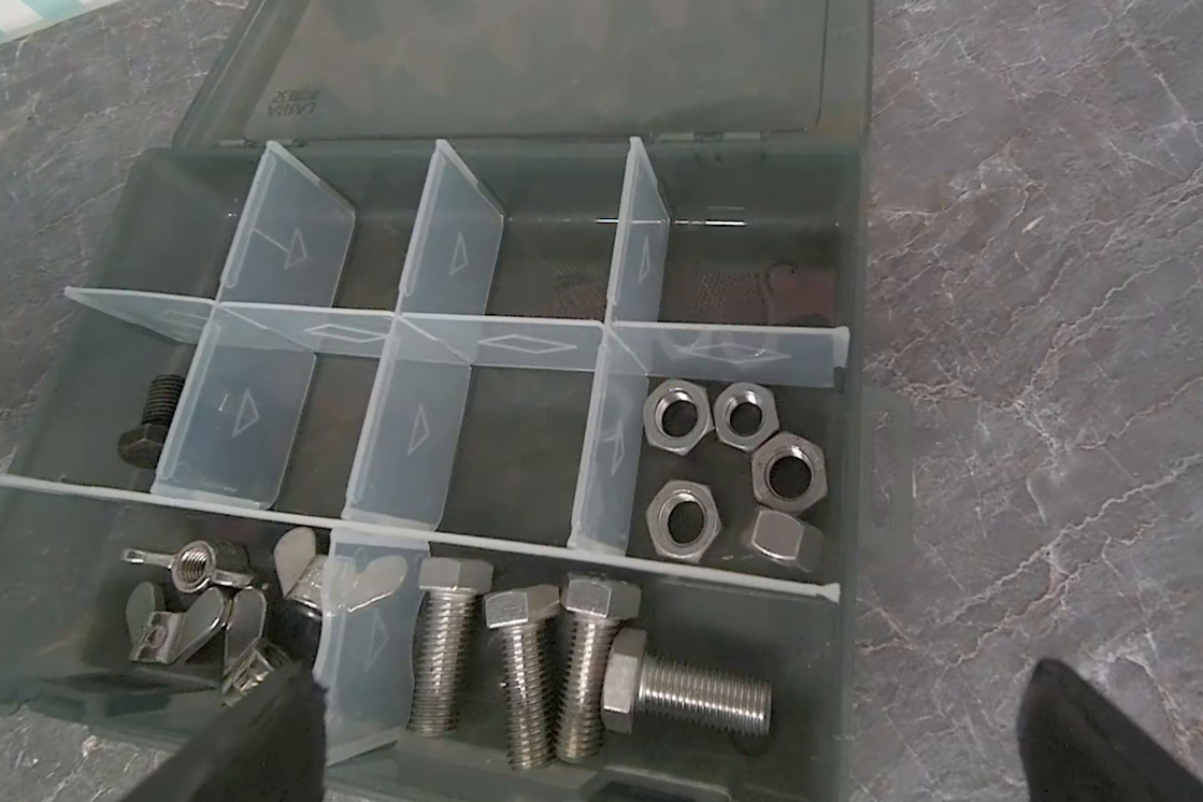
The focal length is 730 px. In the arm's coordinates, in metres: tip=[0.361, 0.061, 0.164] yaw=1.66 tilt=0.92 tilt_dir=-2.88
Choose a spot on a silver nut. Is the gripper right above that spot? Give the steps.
Silver nut: at (786, 449)
Spot straight below the gripper: (769, 682)
Gap right in the picture ≈ 0.010 m
Gap up in the picture ≈ 0.065 m
Picture right, in the arm's axes = (cos(yaw), sin(yaw)) = (cos(1.66), sin(1.66)) = (-0.089, 0.996)
Picture up, in the arm's axes = (-sin(yaw), cos(yaw)) = (-0.996, -0.089)
Move = gap right × picture right + gap up × picture up = 0.010 × (-0.089, 0.996) + 0.065 × (-0.996, -0.089) = (-0.066, 0.004) m
Target = tip + move = (0.361, 0.061) + (-0.066, 0.004) = (0.295, 0.065) m
Distance to move = √((-0.066)² + 0.004²) = 0.066 m
Lined up (within 0.02 m)? 0.066 ≥ 0.02, so no
